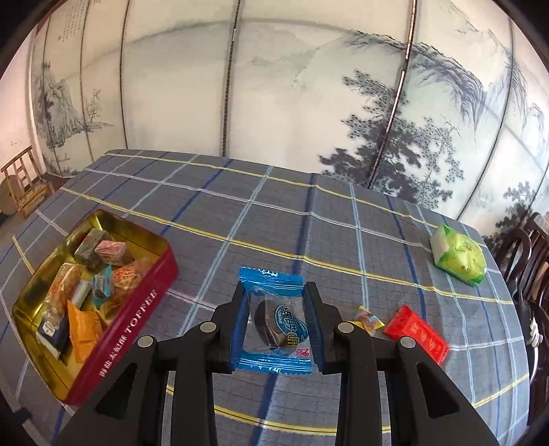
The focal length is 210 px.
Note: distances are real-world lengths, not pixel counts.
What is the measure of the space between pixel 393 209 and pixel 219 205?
1.295 feet

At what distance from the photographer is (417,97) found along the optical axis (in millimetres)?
415

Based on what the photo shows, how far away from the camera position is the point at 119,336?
14.8 cm

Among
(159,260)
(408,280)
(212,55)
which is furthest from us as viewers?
(212,55)

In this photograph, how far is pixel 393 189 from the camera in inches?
25.02

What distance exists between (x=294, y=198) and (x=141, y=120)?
0.715m

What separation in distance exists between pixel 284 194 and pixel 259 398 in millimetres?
363

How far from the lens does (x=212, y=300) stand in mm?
235

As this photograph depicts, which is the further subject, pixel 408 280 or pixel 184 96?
pixel 184 96

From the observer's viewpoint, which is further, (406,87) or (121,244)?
(406,87)

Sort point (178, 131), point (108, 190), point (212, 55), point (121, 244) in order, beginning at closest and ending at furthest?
point (121, 244), point (108, 190), point (212, 55), point (178, 131)

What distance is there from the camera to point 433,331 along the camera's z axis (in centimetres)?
21.0

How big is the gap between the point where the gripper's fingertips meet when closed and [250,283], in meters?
0.025

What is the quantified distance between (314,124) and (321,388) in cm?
62.1

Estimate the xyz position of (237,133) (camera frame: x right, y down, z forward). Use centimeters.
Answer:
(-12.3, -32.3, 62.7)

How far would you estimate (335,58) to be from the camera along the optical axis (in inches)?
16.25

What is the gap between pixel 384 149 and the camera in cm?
55.0

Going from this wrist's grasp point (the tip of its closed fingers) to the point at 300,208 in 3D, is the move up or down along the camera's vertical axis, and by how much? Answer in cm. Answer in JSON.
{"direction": "up", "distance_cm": 8.2}

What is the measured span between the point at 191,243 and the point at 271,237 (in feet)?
0.400

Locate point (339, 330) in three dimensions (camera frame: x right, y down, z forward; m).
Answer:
(0.026, 0.040, 0.077)

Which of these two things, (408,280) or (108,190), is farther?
(108,190)

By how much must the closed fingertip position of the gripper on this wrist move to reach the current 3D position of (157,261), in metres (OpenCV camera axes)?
(-0.129, -0.005, 0.073)

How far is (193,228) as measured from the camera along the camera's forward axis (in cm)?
31.9

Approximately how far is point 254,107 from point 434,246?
608 millimetres

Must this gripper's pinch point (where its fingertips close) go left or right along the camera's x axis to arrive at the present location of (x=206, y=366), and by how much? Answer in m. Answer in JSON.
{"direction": "left", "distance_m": 0.024}

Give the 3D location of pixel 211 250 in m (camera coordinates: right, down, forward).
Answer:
(-0.091, 0.026, 0.291)

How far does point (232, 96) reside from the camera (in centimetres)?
54.6
